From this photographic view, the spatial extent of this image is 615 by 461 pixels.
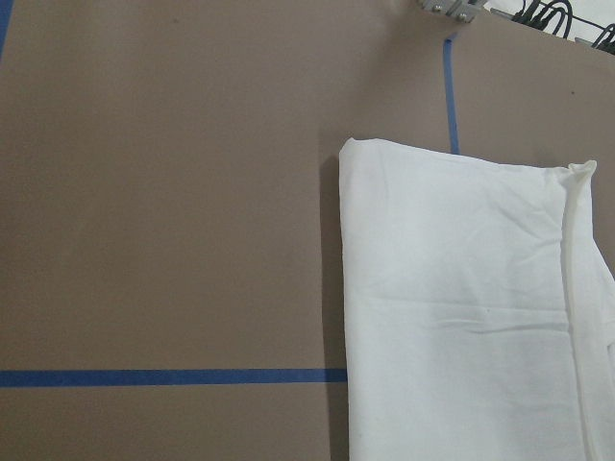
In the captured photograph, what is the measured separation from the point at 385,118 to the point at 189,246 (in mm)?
220

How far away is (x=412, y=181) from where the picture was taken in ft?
1.347

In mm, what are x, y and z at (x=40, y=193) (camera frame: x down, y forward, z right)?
(-27, 301, -180)

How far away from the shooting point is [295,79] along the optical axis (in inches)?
15.61

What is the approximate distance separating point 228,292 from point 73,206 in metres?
0.121

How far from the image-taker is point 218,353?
0.316 meters

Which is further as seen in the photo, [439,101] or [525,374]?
[439,101]

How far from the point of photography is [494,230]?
0.431m

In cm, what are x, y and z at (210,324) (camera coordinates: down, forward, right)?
(6.5, 32.0, -6.9)

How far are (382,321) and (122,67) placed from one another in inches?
11.24

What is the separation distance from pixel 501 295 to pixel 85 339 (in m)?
0.349

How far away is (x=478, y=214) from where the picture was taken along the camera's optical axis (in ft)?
1.409

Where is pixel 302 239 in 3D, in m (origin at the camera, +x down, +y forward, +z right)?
(0.005, 0.362, -0.005)

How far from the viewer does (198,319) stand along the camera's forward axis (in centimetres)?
31.7

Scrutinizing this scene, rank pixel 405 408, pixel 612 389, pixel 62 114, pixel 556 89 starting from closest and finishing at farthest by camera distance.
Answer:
pixel 62 114
pixel 405 408
pixel 612 389
pixel 556 89

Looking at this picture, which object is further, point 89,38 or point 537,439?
point 537,439

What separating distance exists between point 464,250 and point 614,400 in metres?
0.216

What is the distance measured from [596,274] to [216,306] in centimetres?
39.6

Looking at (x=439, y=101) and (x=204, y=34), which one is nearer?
(x=204, y=34)

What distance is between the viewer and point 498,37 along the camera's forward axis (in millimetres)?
508

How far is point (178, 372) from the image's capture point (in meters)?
0.304

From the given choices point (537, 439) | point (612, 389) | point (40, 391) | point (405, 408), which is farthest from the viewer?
point (612, 389)

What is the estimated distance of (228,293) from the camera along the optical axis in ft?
1.081
